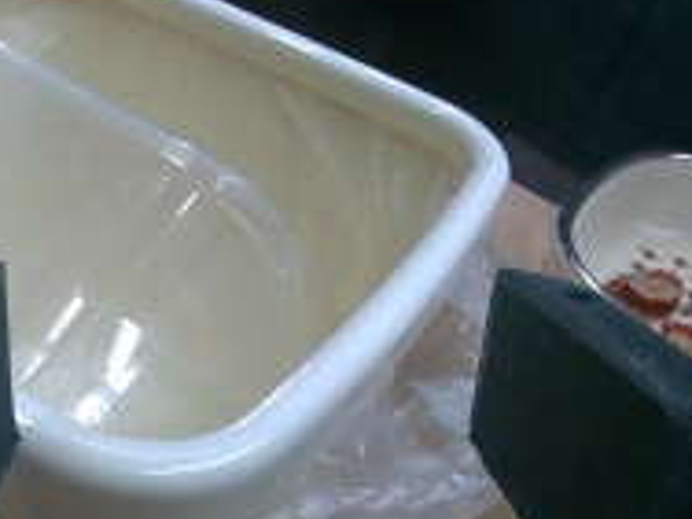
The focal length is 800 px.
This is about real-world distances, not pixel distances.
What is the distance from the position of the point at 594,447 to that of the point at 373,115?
15.3cm

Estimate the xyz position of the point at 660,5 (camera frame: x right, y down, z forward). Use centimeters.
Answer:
(42.1, -35.0, 123.9)

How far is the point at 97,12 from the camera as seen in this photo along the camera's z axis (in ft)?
0.802

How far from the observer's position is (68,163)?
0.479 feet

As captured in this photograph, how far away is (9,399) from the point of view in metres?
0.094

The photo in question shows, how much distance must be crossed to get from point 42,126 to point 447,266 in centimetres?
8.4

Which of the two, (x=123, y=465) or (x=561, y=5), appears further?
(x=561, y=5)

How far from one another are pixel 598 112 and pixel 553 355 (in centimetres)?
130.2

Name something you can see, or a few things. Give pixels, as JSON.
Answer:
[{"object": "clear plastic lid", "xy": [38, 233]}]

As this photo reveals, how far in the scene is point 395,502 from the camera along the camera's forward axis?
0.455 feet

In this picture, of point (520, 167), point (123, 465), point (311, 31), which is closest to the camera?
point (123, 465)

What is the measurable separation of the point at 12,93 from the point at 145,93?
0.109m

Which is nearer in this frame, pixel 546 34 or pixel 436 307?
pixel 436 307

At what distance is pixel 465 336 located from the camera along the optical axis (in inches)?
7.58

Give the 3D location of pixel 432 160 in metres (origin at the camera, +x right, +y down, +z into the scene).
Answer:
(0.021, -0.026, 0.220)

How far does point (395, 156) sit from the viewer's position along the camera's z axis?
0.743 ft

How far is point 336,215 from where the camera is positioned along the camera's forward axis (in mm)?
238

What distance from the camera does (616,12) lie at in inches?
49.94
